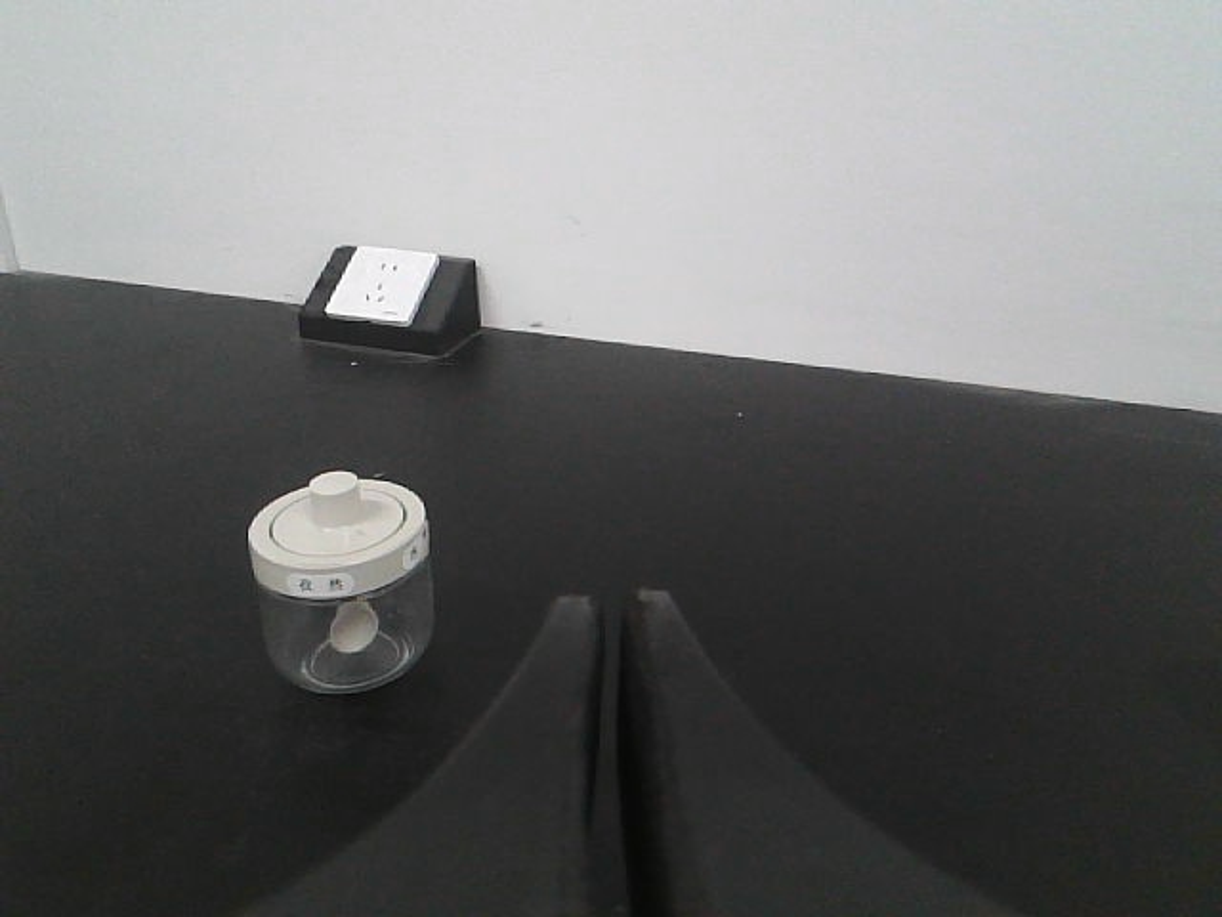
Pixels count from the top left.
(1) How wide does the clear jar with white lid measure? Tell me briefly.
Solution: I'd say 3 in.
